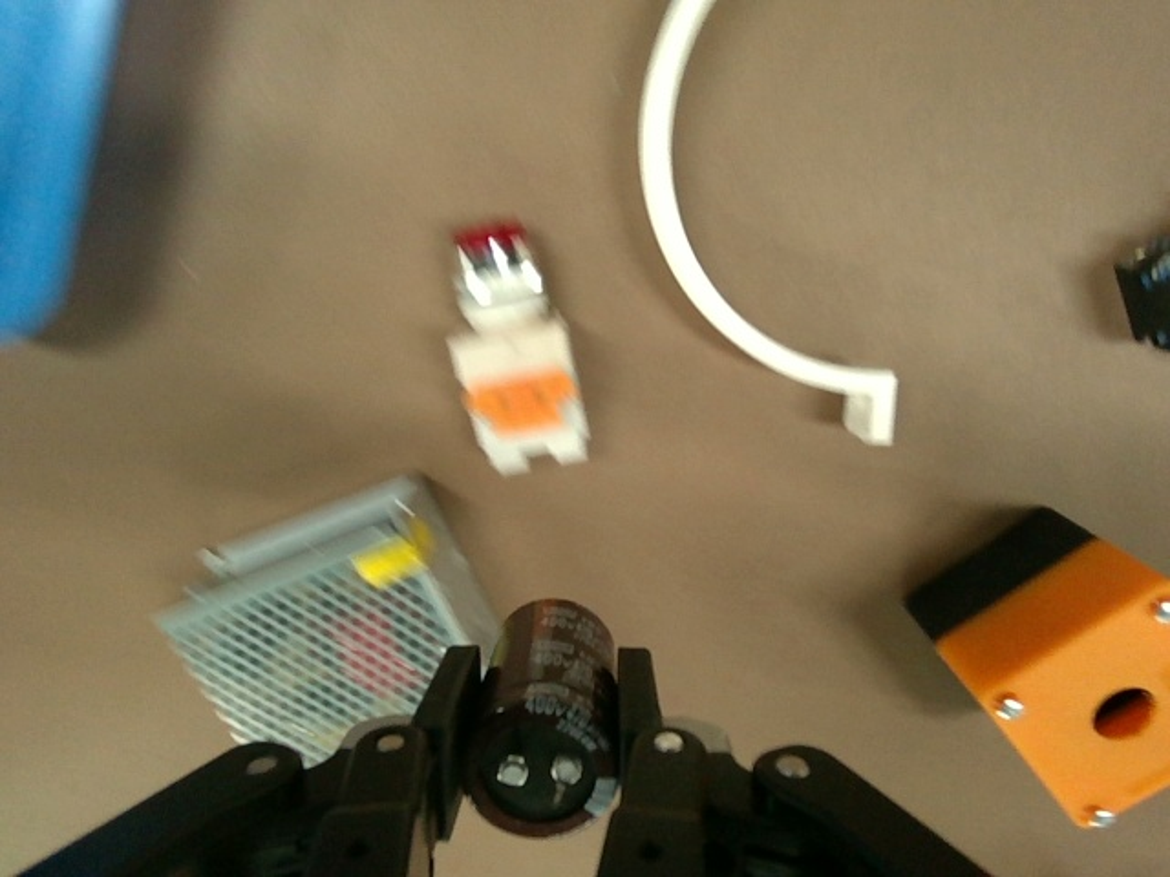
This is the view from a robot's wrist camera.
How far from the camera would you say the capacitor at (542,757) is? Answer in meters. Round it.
0.13
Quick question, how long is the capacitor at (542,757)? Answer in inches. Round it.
2
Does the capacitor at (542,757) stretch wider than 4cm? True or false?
false
